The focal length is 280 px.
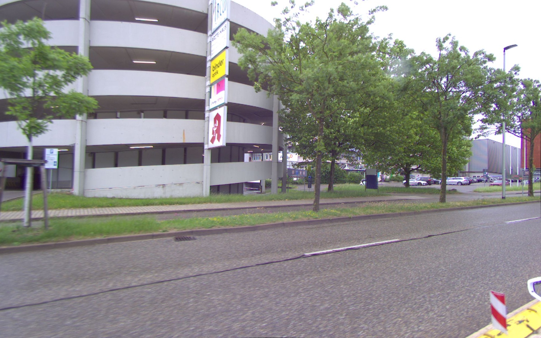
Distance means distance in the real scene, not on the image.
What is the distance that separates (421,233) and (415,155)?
24668 millimetres

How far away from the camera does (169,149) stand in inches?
864

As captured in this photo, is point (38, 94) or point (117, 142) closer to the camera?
point (38, 94)

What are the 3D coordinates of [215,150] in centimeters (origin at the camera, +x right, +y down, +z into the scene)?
(-509, -178, 2463)

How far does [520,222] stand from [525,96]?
57.5ft

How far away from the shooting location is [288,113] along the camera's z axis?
26.7 m

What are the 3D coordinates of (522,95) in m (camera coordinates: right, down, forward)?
(19.33, -5.61, 21.48)

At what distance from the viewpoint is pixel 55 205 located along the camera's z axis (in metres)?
12.5

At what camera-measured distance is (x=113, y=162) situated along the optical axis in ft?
68.5

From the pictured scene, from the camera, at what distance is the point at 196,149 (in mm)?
23221

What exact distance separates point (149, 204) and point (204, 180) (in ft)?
16.1

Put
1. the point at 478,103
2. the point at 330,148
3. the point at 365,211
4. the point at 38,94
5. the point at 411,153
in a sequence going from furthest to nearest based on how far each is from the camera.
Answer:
the point at 411,153, the point at 330,148, the point at 478,103, the point at 365,211, the point at 38,94

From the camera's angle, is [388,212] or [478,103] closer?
[388,212]

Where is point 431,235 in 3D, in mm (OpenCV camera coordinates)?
(4088, 1581, 7136)

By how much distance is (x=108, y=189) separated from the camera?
54.7 feet

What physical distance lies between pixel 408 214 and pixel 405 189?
1995 centimetres

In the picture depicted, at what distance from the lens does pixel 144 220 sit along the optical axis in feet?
25.4

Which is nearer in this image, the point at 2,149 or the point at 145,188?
the point at 145,188

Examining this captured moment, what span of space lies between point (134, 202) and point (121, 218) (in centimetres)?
745

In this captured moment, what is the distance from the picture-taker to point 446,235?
7.26 m

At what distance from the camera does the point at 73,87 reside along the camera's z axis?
775 cm

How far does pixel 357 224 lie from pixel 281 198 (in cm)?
979

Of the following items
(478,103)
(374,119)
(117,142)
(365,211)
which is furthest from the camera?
(374,119)
